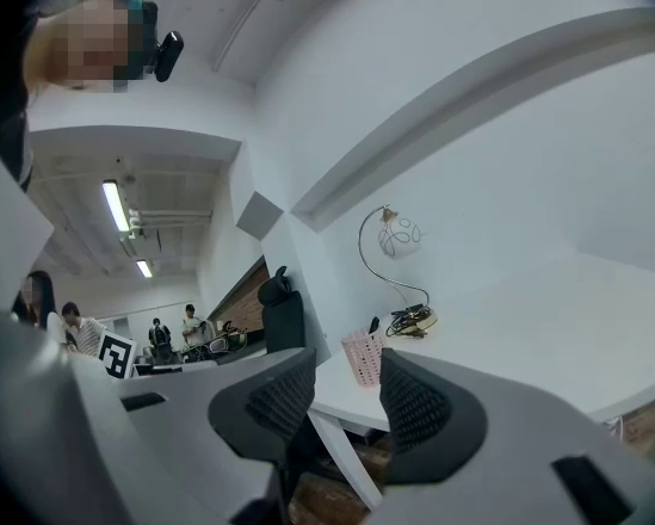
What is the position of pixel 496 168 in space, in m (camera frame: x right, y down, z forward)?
(0.598, -0.342, 0.438)

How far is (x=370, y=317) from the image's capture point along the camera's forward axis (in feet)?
3.005

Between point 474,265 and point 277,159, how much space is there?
1268mm

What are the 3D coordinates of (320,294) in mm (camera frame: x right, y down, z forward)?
(-41, 174, 986)

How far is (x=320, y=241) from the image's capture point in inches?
44.35

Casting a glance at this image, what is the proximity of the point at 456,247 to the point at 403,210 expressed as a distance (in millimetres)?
273

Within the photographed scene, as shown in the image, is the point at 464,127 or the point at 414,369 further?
the point at 464,127

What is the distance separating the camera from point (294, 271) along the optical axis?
3.393ft

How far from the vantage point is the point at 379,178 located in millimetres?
788

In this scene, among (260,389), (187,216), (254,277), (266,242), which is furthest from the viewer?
(187,216)

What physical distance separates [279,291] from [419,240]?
0.702m

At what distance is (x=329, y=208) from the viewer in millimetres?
1043

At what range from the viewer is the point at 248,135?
109.4 cm

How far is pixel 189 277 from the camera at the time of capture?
16.166 ft

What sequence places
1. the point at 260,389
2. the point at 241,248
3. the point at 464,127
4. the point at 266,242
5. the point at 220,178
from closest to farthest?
1. the point at 260,389
2. the point at 464,127
3. the point at 266,242
4. the point at 241,248
5. the point at 220,178

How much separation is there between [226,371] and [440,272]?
75.9 centimetres

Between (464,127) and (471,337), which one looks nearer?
(471,337)

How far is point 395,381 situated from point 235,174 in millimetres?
1537

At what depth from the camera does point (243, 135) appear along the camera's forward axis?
116.5 centimetres

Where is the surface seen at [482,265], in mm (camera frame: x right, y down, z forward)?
(567, 12, 524)

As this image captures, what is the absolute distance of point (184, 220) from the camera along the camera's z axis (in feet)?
9.390

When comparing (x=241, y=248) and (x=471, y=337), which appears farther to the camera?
(x=241, y=248)

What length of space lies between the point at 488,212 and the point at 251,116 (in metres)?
1.857
